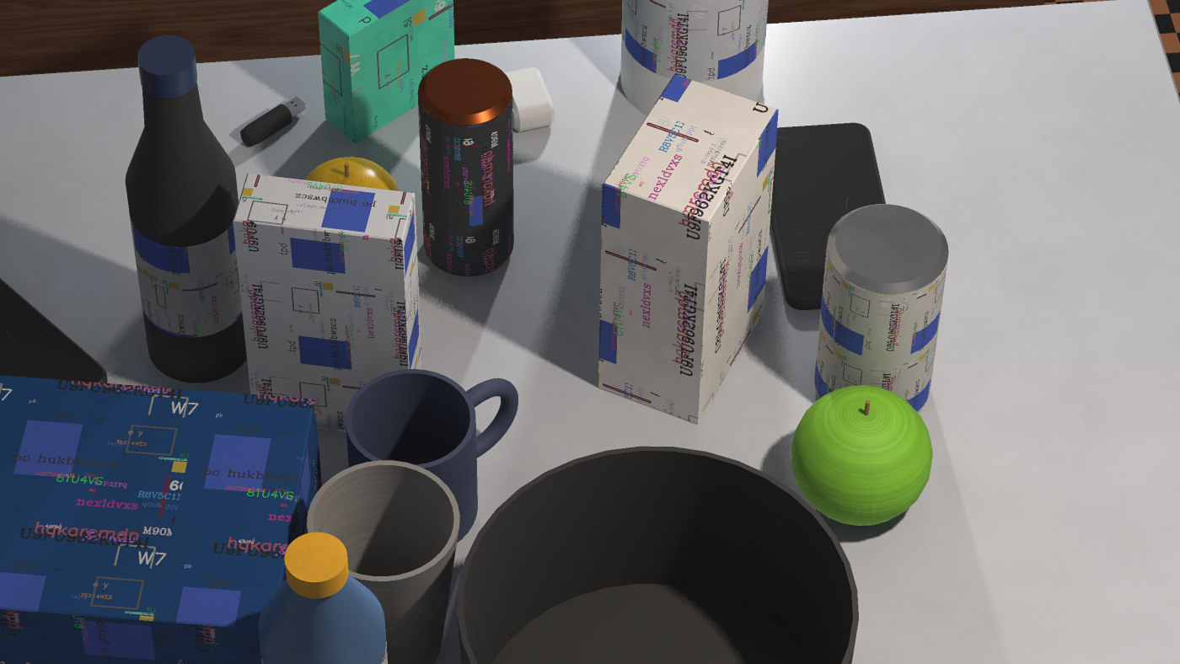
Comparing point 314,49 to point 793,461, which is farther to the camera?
point 314,49

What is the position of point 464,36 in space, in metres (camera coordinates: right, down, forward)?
(-0.091, -0.214, 2.432)

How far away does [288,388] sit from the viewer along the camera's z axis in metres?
1.867

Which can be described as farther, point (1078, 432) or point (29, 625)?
point (1078, 432)

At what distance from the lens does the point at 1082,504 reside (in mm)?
1859

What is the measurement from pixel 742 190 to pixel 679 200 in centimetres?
4.9

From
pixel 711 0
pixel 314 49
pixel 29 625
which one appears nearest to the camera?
pixel 29 625

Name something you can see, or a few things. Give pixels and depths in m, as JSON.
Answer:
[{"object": "box", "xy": [379, 58], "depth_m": 2.000}]

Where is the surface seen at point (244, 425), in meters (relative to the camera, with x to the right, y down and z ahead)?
(-0.182, 0.049, 1.768)

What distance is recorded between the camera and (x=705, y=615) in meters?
1.802

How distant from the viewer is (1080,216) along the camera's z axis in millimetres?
2002

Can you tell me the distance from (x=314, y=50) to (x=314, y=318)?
0.640m

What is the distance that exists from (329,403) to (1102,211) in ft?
1.585

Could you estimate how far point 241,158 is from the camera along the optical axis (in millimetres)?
2026

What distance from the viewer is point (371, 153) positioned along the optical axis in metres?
2.030

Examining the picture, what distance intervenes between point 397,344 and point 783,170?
0.308 metres

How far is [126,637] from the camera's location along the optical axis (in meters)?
1.698

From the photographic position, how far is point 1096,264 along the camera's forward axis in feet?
6.486
